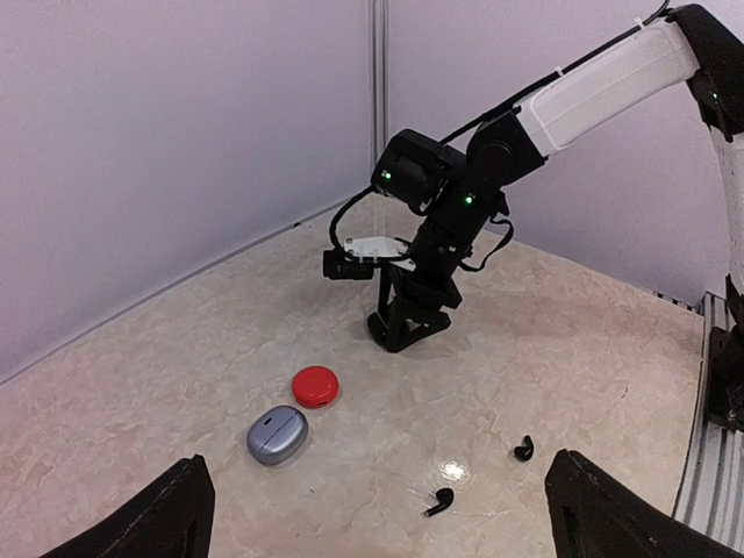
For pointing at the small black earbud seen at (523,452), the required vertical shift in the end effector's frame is down.
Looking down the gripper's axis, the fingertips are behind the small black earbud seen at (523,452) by 18 centimetres.
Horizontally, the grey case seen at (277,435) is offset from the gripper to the left.
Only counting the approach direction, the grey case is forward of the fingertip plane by 19 centimetres.
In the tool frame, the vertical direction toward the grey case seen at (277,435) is down.
